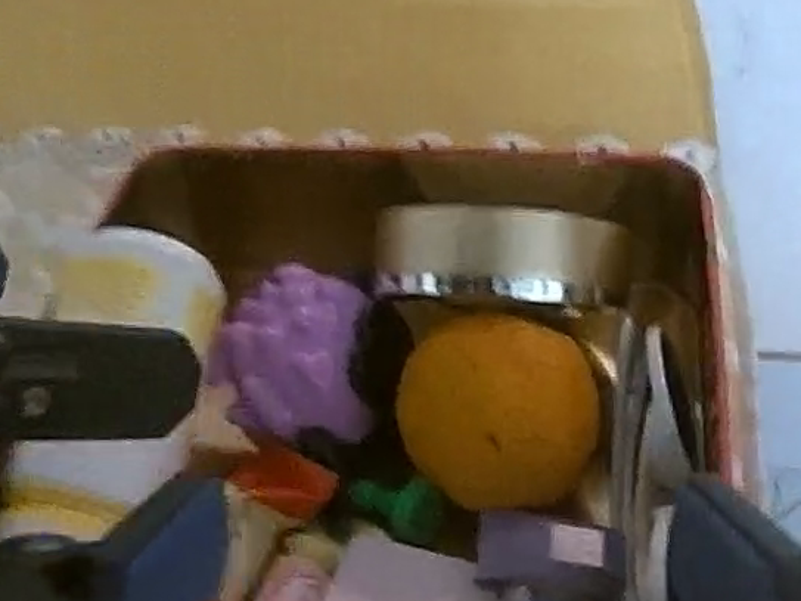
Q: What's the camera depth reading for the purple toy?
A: 29.5 centimetres
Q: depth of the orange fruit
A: 26.9 centimetres
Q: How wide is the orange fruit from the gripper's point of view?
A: 5.1 centimetres
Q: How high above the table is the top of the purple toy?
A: 5.5 centimetres
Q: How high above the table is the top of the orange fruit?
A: 6.0 centimetres
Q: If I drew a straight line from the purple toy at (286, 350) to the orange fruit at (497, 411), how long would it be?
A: 6.3 centimetres
